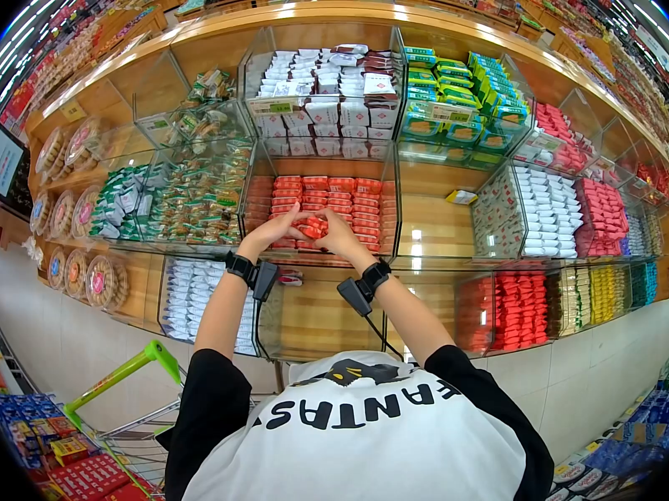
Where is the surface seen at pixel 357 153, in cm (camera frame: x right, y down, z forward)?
(5.2, -21.9, 55.1)

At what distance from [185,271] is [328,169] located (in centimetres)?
49.0

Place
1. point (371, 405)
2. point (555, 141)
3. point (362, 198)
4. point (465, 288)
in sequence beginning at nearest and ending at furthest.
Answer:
point (371, 405)
point (555, 141)
point (362, 198)
point (465, 288)

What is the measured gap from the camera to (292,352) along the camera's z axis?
0.788m

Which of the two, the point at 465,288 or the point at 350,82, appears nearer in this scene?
the point at 350,82

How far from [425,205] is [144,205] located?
816mm

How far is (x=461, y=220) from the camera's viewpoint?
27.04 inches

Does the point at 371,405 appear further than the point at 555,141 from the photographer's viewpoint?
No

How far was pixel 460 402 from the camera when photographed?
0.679 feet

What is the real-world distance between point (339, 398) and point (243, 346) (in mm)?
428

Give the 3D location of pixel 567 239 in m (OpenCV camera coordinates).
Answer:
(0.581, -0.018, 0.442)

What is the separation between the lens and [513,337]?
59.2 centimetres

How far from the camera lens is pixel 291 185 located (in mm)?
633

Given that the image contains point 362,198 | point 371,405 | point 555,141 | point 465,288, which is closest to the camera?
point 371,405

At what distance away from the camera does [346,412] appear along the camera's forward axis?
8.80 inches

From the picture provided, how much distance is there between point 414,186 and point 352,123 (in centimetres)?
38.9

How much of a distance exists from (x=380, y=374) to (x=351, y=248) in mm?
219

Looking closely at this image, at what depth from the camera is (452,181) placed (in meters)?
0.745

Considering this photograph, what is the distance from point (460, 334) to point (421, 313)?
1.631ft

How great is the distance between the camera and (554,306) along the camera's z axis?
59.3 centimetres

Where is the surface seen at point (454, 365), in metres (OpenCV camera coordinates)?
(0.149, 0.146, 0.273)

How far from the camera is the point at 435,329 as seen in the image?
33.9 centimetres
